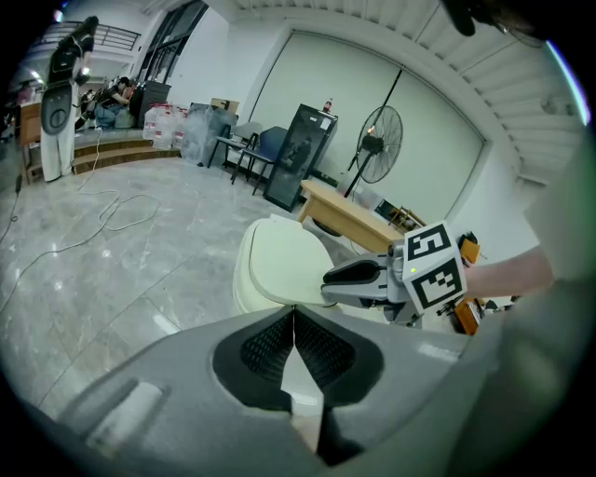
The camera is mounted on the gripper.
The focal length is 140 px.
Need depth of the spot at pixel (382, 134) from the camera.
Somewhere near 1.075 m.
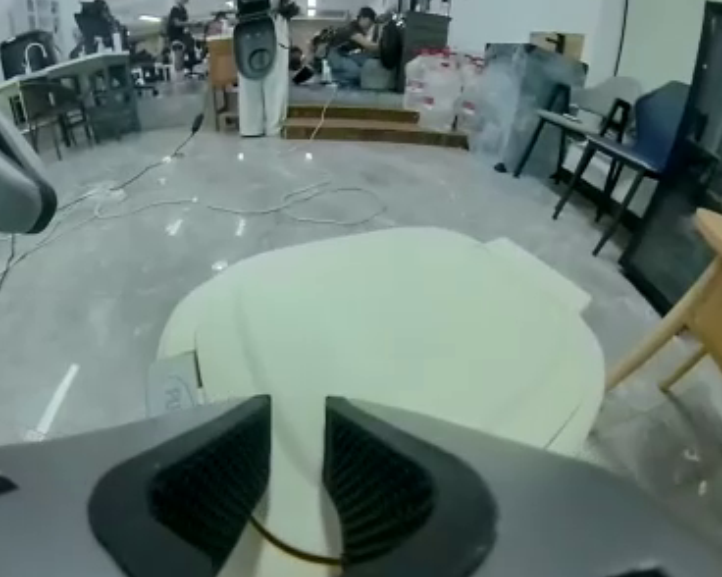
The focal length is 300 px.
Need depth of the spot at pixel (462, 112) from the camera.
Somewhere near 2.157 m.
